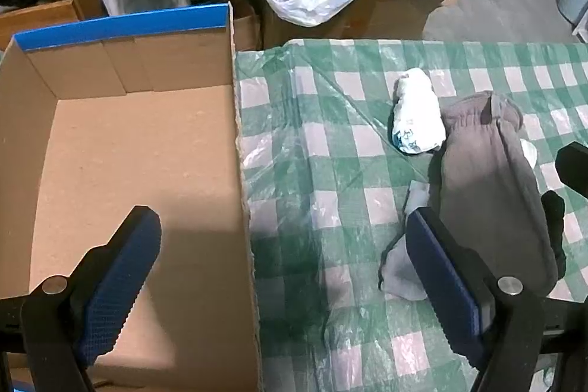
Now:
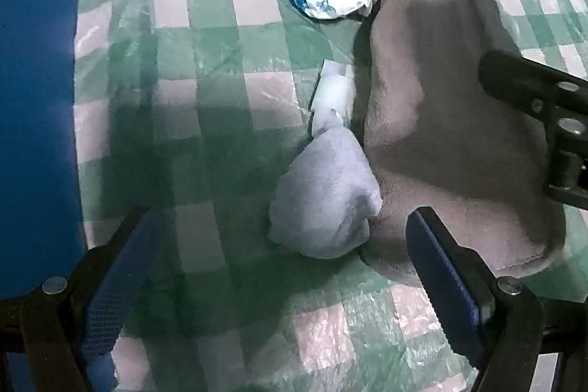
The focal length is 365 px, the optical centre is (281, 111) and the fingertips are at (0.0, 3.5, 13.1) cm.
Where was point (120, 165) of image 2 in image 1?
[286, 242]
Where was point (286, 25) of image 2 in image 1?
[387, 157]
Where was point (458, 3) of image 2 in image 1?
[495, 143]
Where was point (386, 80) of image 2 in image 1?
[451, 194]
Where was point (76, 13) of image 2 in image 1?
[241, 136]
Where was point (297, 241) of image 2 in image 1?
[399, 290]
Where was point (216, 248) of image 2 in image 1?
[350, 295]
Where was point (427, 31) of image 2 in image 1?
[477, 162]
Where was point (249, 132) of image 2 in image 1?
[368, 225]
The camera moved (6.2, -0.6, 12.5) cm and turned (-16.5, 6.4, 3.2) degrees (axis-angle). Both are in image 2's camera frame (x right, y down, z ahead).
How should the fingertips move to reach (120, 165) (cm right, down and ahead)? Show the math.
In image 1: (286, 242)
Lens distortion: too large to triangulate
Depth ≈ 18.6 cm
Right of the camera ≈ -8.9 cm
Down from the camera ≈ 3.0 cm
From the fingertips = (right, down, depth) - fingertips = (-8.9, 3.0, 18.6) - (0.0, 3.5, 13.1) = (-8.9, -0.5, 5.5) cm
Between the fingers? no
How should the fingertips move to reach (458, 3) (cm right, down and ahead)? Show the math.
In image 1: (495, 143)
Lens distortion: too large to triangulate
Depth ≈ 18.9 cm
Right of the camera ≈ 10.3 cm
Down from the camera ≈ -6.3 cm
From the fingertips = (right, down, depth) - fingertips = (10.3, -6.3, 18.9) - (0.0, 3.5, 13.1) = (10.3, -9.8, 5.8) cm
Between the fingers? no
